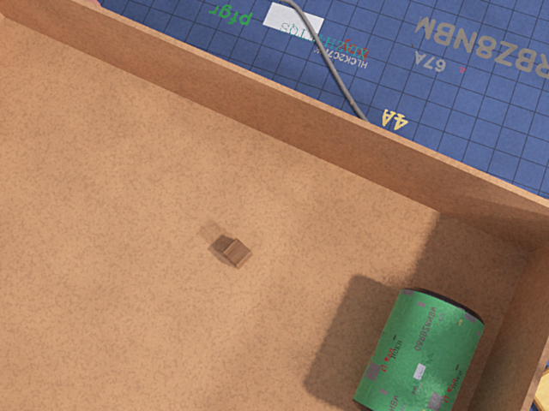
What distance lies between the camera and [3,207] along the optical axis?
0.575 metres

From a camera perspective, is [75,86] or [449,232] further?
[75,86]

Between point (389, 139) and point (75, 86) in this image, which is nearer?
point (389, 139)

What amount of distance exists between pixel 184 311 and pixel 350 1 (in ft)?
1.195

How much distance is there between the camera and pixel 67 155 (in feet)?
1.923

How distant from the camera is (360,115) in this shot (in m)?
0.581

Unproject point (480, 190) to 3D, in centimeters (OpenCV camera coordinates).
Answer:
(16.4, -1.2, 46.3)

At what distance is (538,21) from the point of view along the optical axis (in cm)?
60.4

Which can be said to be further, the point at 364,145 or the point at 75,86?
the point at 75,86

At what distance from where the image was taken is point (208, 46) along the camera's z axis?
61.3cm

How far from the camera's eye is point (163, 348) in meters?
0.535

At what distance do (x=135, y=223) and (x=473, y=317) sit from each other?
12.54 inches

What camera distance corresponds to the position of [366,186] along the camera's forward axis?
1.853 feet

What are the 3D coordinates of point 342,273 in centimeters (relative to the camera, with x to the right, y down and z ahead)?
(6.4, 6.4, 54.5)

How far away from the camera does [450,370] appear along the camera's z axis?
0.454 meters

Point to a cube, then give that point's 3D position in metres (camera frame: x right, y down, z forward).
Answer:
(237, 253), at (-0.034, 0.044, 0.534)

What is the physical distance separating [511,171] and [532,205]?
0.131 metres

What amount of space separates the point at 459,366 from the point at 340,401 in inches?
4.54
